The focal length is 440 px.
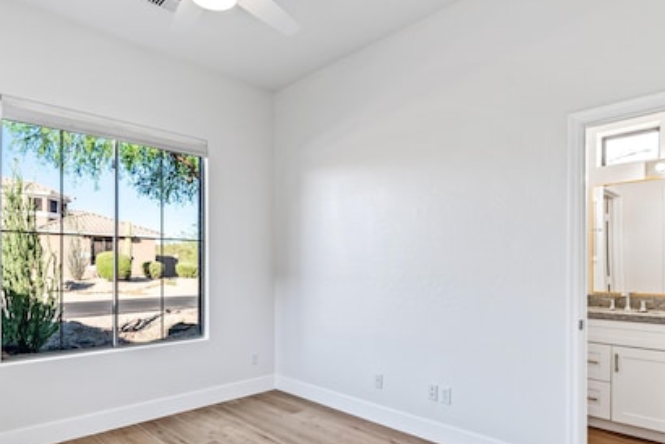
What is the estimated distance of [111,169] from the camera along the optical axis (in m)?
3.53

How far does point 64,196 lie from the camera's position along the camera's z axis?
325 centimetres

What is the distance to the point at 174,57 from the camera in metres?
3.89

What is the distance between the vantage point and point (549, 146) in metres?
2.68

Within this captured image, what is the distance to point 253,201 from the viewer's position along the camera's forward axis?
14.5ft

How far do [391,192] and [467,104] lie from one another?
32.6 inches

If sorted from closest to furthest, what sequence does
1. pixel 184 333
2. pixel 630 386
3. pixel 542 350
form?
pixel 542 350 < pixel 630 386 < pixel 184 333

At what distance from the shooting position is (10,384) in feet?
9.22

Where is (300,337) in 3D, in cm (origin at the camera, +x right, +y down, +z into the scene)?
(-31, 113, 416)

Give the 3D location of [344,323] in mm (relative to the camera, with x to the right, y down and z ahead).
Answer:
(103, 894, 3772)

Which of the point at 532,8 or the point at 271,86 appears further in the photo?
the point at 271,86

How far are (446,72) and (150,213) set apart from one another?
8.47 feet

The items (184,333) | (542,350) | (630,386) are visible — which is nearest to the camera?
(542,350)

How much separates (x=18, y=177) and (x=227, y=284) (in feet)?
5.97

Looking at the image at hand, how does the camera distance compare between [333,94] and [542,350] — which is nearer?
[542,350]

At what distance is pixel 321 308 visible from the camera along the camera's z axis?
3.98 m

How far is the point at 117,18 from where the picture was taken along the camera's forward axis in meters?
3.32

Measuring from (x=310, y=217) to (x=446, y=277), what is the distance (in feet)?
5.10

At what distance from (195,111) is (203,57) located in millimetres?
443

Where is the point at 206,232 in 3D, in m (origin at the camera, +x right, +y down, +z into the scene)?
(-1.15, 0.11, 4.01)

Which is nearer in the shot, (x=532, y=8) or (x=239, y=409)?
(x=532, y=8)

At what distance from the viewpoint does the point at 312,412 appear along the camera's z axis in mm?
3625

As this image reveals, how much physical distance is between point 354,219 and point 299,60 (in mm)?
1473
